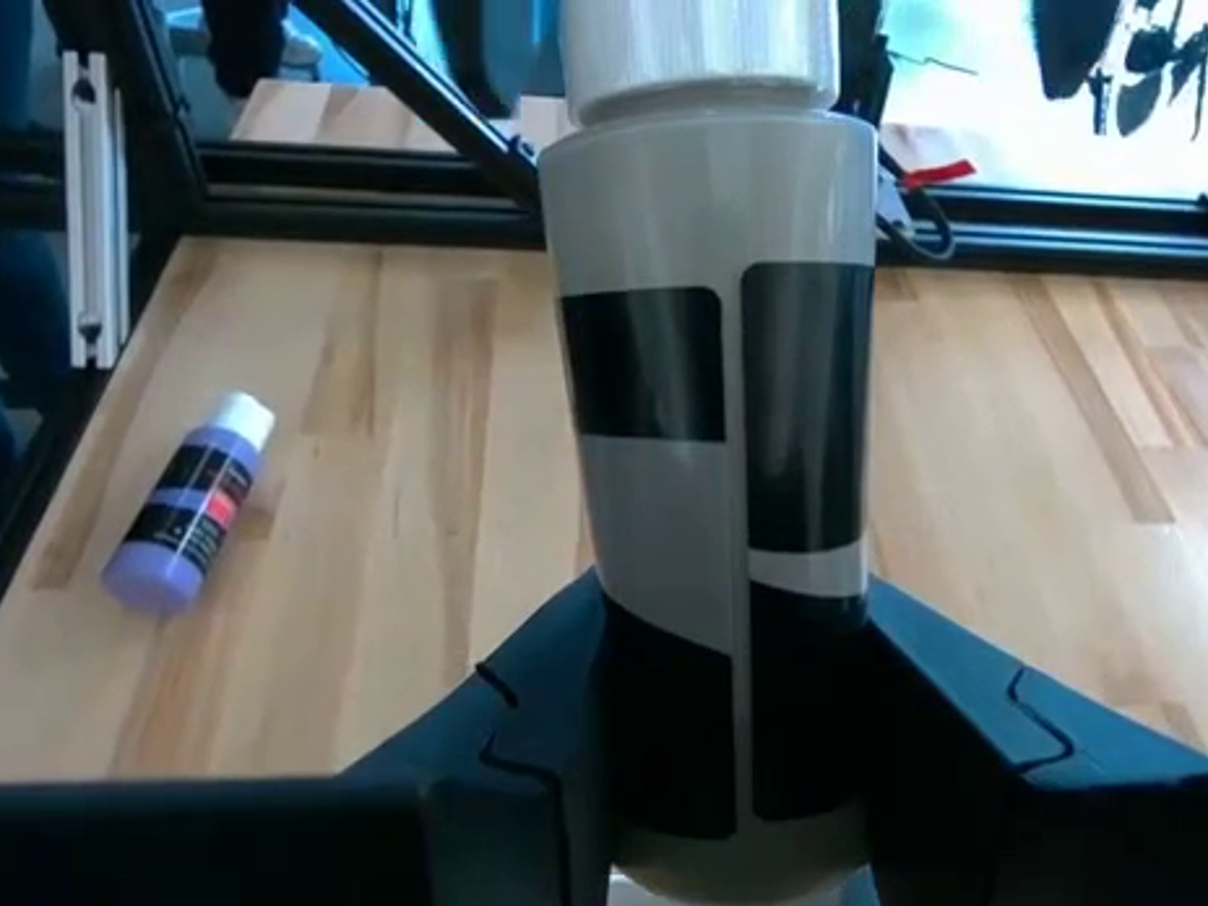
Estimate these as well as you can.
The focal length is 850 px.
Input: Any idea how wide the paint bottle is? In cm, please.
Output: That'd be about 3.2 centimeters.
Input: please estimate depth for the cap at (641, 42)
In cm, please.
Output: About 7.2 centimeters.
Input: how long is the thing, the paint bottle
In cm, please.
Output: Around 10.2 centimeters long.
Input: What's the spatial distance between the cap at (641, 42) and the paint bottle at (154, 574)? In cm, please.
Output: About 32.4 centimeters.
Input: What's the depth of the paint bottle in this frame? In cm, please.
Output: Looks like 32.1 centimeters.
